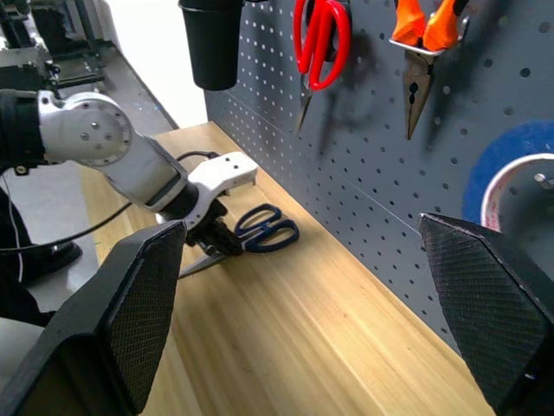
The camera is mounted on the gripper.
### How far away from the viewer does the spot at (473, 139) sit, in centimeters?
Approx. 24.1 centimeters.

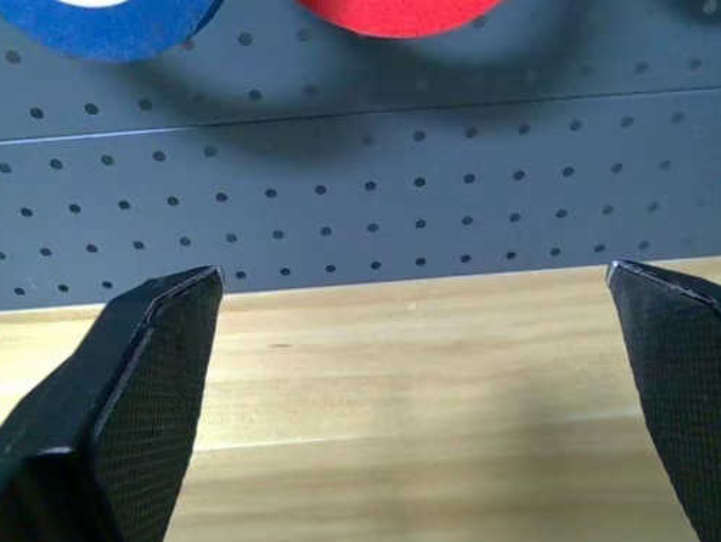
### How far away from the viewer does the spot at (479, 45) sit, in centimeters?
Approx. 22.6 centimeters.

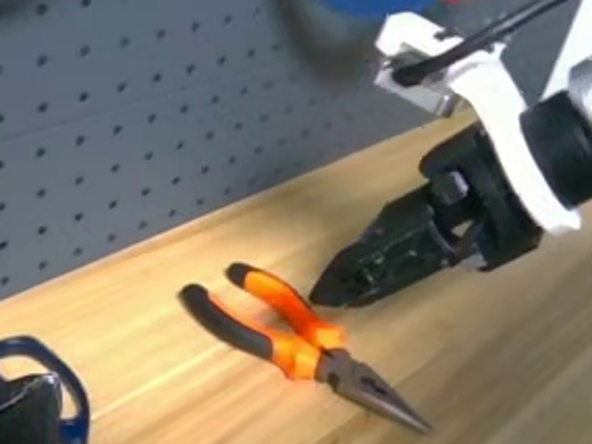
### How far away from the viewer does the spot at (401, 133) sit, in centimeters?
Approx. 69.2 centimeters.

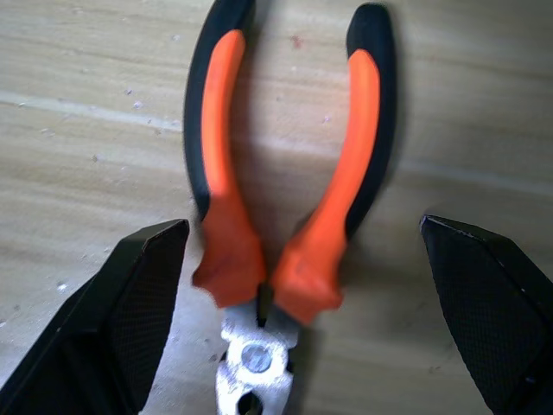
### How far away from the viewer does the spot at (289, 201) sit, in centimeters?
Approx. 10.6 centimeters.

